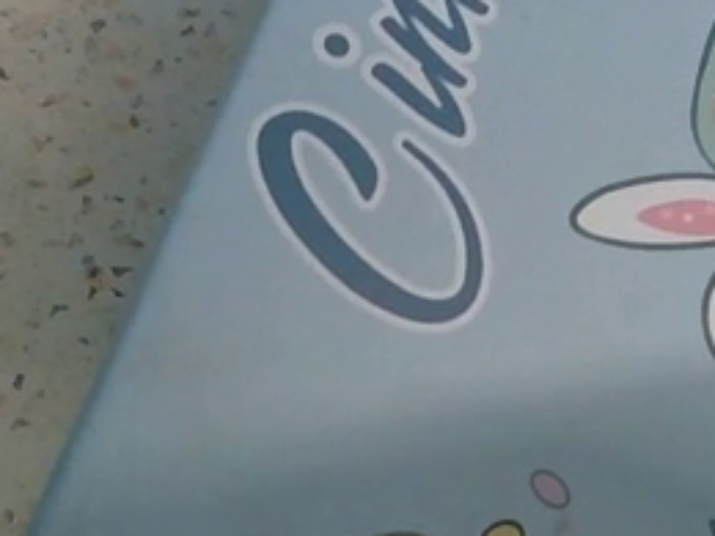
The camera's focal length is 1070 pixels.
Taking depth into account, pixel (446, 193) and pixel (658, 529) are 1.4 in apart.
The estimated depth of pixel (342, 155) from the camera is 3.7 in.
As the crow flies, pixel (554, 53) to pixel (257, 523) is 2.0 in.
Seen from the camera, pixel (554, 53) lies at a depth of 4.0 in.
Pixel (658, 529) sits 3.6 in from the camera.
Seen from the camera, pixel (697, 196) lies at a depth of 4.0 in.
